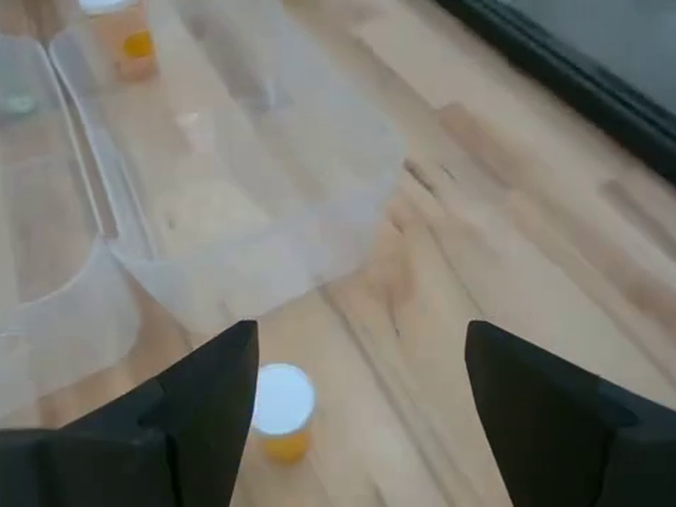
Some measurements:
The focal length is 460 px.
1. Is it wrong to say that the small bottle at <123, 27> sits left of the white cap at <285, 389> from the camera's point of view?
no
2. From the viewpoint of someone looking back toward the camera, is the white cap at <285, 389> right of the small bottle at <123, 27>?
no
3. If a lamp at the camera lit two equally pale objects, which would get more light, the small bottle at <123, 27> or the white cap at <285, 389>?
the white cap
4. When handing tools across in bottom-to-top image order, which of the white cap at <285, 389> or the small bottle at <123, 27> passes over first?
the white cap
5. If the two objects were slid sideways until they lined up along the camera's line of sight, which would block the other from view, the small bottle at <123, 27> or the white cap at <285, 389>?
the white cap
